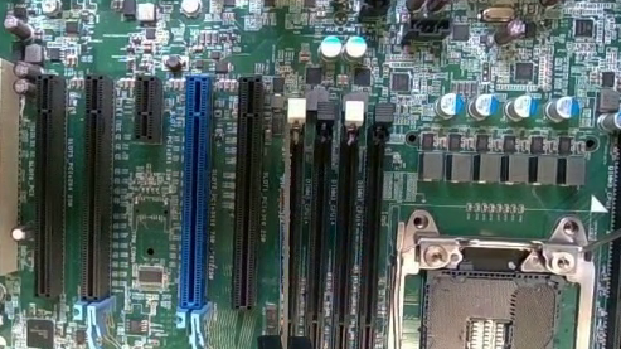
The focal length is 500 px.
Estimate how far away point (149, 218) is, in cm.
20.5
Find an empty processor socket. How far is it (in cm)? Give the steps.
Location: (493, 333)
Opposite edges: (424, 337), (552, 346)
Span in the image = √((552 − 424)² + (346 − 337)²) = 128 px
Actual span ≈ 4.9 cm
Distance from the camera = focal length × actual span / span in the image = 500 × 4.9 / 128 = 19.1 cm
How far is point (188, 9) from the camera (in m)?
0.20
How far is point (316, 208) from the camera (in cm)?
19.5
